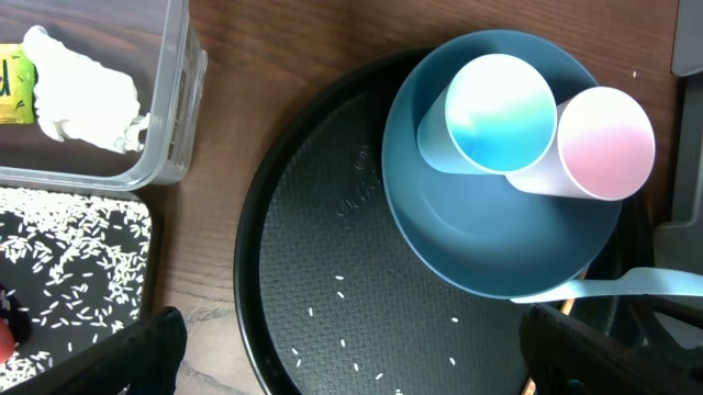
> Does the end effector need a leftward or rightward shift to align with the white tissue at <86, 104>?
Left.
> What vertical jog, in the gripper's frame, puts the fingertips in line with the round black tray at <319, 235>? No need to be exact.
Down by 8 cm.
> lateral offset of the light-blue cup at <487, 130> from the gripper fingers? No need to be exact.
Right by 10 cm.
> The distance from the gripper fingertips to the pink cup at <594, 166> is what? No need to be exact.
22 cm.
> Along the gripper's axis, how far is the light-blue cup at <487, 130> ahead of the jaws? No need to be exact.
19 cm.
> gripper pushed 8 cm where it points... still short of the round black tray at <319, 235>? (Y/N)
Y.
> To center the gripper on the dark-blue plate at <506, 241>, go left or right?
Right.
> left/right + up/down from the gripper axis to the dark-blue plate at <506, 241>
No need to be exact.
Right by 13 cm / down by 9 cm.
